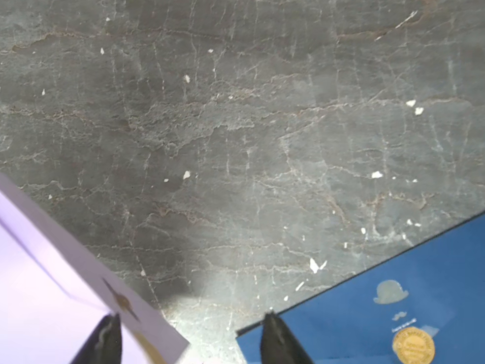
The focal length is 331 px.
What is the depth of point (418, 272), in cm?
23.1
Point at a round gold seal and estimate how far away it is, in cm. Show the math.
Position in the image: (413, 348)
Edges: (398, 358), (430, 337)
Size in the image = sqrt((430 - 398)**2 + (358 - 337)**2) = 38 px
Physical size ~ 2.6 cm
Depth = focal length * physical size / size in the image = 331 * 2.6 / 38 = 22.6 cm
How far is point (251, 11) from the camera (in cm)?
25.1
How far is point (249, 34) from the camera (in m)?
0.251
